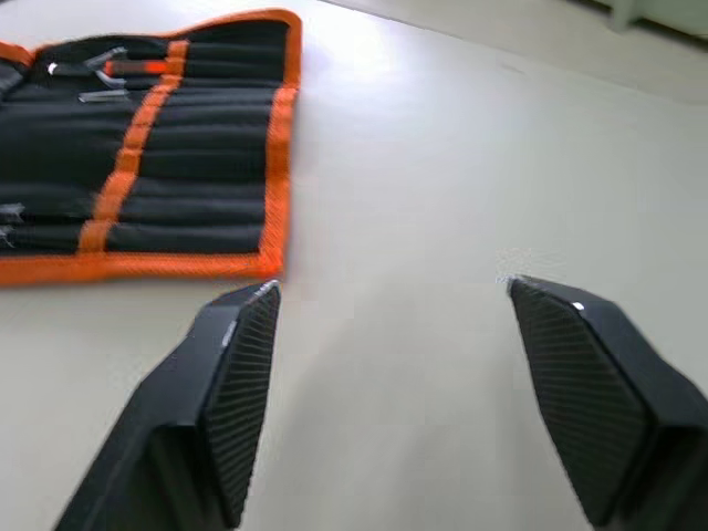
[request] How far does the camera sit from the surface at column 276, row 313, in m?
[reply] 0.115
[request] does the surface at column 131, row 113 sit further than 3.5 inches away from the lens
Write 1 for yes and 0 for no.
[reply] 1
